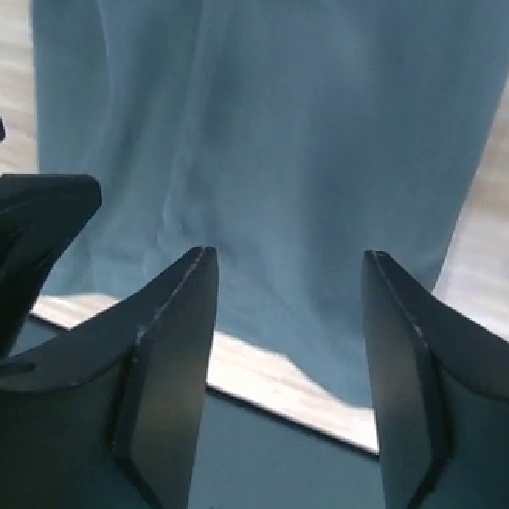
> How far does the hand have to reach forward to get level with the grey cloth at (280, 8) (inches)? Just the number.
3.6
